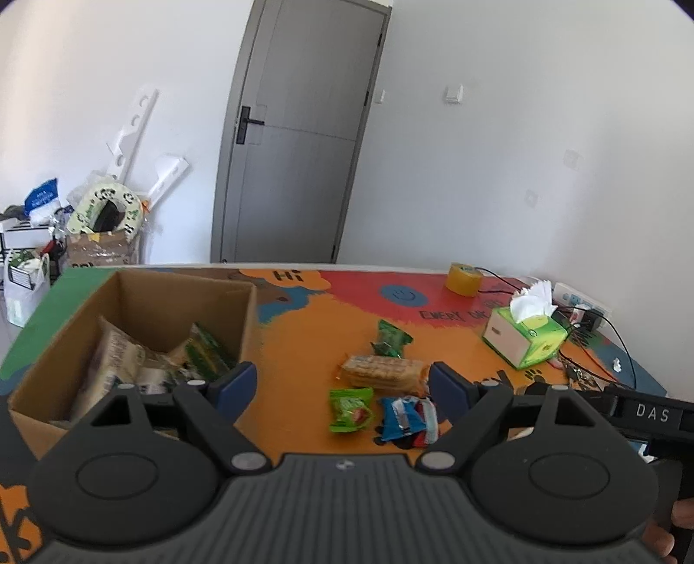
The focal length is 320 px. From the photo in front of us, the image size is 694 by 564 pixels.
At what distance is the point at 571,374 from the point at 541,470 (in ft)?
1.76

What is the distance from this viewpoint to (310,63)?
156.6cm

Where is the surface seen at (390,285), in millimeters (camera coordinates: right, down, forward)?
(91, -10, 635)

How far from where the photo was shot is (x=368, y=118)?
1.83 m

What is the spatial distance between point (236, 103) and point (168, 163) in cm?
50.5

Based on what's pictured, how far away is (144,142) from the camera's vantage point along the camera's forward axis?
141.0 centimetres

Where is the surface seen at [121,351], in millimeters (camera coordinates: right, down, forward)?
(-179, 49, 212)

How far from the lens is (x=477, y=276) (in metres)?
0.66

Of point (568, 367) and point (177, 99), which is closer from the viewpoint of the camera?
point (568, 367)

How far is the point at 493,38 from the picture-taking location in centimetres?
89.5

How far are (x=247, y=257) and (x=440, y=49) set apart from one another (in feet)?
5.46

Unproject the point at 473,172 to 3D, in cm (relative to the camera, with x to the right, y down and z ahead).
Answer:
(49.7, -45.1, 111.1)

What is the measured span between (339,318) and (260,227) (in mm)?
1617

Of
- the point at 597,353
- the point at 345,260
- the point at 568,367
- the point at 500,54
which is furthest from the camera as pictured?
the point at 345,260

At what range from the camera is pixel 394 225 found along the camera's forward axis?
161.3 cm

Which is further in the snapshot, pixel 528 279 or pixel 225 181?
pixel 225 181

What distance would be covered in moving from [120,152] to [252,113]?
0.78 meters

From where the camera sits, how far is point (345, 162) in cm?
197.1

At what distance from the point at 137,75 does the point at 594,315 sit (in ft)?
7.25

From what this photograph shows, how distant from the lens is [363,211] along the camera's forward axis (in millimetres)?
1902

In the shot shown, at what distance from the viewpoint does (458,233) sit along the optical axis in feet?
3.97

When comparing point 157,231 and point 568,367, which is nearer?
point 568,367

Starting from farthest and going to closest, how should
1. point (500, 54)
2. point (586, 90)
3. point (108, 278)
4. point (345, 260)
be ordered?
point (345, 260) > point (500, 54) > point (586, 90) > point (108, 278)
